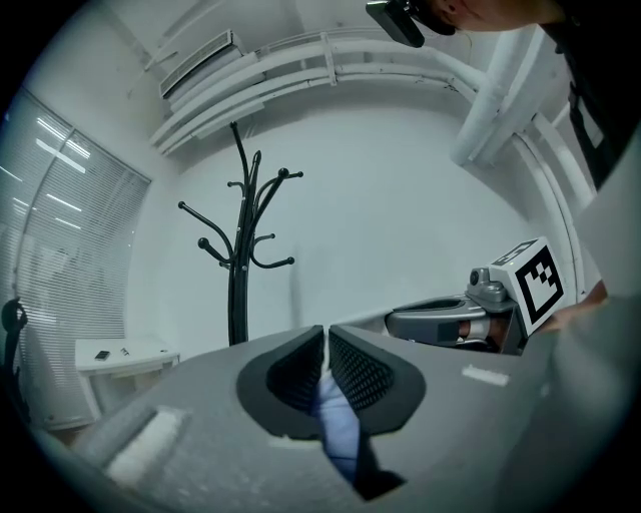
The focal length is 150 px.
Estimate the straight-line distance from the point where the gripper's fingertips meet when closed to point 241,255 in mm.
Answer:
321

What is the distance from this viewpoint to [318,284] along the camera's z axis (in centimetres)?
71.5

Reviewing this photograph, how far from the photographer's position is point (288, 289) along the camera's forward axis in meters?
0.742

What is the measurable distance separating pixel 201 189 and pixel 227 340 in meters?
1.332

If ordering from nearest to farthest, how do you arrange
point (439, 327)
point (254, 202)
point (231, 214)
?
point (439, 327) → point (254, 202) → point (231, 214)

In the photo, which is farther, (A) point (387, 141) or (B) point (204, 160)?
(B) point (204, 160)

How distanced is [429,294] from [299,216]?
29.78 inches

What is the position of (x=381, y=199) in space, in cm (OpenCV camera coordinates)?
(31.5, -27.8, 73.8)

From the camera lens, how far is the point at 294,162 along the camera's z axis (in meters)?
0.943

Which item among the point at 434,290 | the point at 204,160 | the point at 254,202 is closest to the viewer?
the point at 254,202

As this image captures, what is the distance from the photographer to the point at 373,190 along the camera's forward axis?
76.0 cm

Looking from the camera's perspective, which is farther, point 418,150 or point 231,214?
point 231,214

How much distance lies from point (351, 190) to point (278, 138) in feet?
2.746

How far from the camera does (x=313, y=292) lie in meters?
0.711

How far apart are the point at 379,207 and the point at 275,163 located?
2.599 ft

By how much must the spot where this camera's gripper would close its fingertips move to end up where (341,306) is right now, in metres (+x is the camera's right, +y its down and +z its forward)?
(0.084, 0.190, 0.558)

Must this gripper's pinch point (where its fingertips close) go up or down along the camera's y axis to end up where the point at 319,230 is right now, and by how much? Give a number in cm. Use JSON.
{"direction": "up", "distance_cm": 16.8}

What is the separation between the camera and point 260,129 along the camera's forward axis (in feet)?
3.834

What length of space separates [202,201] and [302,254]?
111.7 cm

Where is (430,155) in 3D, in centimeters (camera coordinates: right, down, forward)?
(67.3, -60.0, 71.8)

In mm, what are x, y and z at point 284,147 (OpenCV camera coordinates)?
(-274, -807, 1009)

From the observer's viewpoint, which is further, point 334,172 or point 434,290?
point 334,172

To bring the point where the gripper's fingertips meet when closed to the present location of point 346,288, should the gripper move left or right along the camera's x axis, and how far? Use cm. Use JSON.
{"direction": "right", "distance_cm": 10.8}

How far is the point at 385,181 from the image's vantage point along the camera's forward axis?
0.755 metres

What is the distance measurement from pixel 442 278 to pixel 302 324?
0.689m

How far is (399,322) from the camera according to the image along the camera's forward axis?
5.71 inches

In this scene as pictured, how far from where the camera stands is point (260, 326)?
2.385 feet
